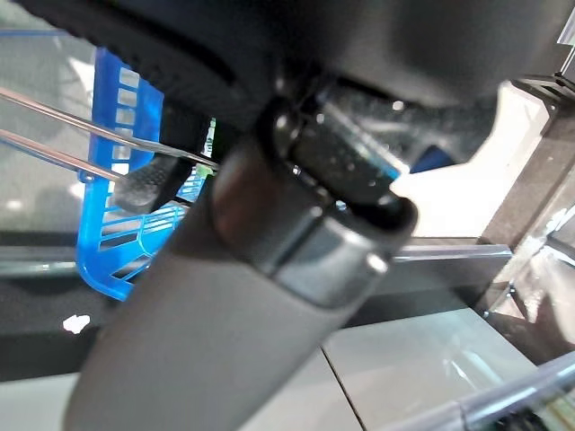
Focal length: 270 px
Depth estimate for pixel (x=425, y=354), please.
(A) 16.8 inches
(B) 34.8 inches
(B)
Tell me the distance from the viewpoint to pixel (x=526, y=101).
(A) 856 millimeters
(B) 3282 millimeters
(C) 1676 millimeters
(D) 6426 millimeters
(A)
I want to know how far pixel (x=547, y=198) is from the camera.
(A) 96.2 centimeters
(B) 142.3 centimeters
(A)
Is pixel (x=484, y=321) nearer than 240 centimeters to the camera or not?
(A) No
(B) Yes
(B)
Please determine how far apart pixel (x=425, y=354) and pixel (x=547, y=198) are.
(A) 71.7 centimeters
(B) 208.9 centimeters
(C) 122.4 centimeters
(A)
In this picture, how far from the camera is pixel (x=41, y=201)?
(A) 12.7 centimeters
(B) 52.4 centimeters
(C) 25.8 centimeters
(B)
